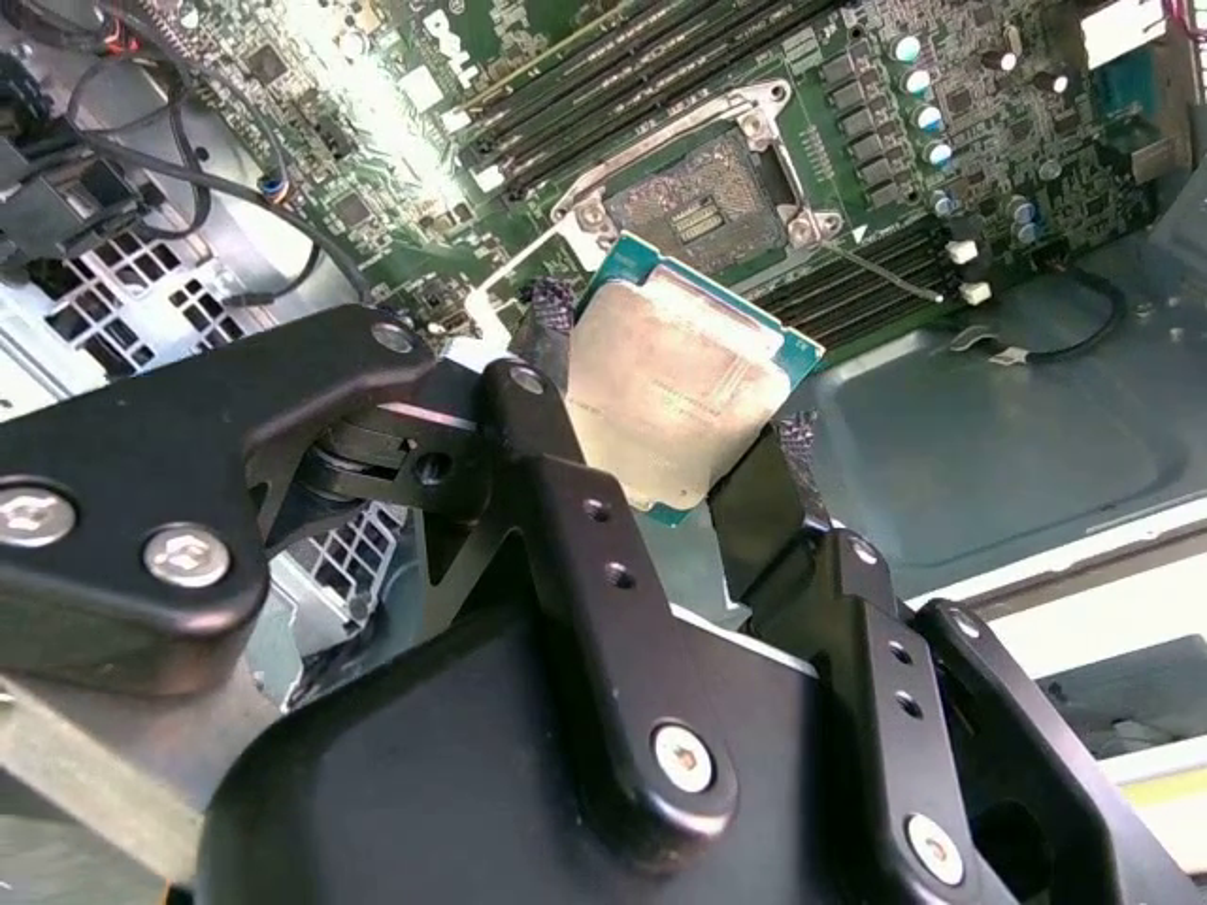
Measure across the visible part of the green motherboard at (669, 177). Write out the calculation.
Actual size: about 32.2 cm
Opposite edges: (291, 177), (1147, 177)
Apparent size = 1147 - 291 = 856 px
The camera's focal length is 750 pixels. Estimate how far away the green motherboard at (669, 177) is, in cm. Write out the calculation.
Depth = focal length * actual size / apparent size = 750 * 32.2 / 856 = 28.2 cm
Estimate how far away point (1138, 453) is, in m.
0.224
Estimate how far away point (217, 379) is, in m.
0.080
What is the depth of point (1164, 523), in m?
0.197
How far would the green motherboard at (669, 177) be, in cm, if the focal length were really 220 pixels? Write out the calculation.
Depth = focal length * actual size / apparent size = 220 * 32.2 / 856 = 8.3 cm
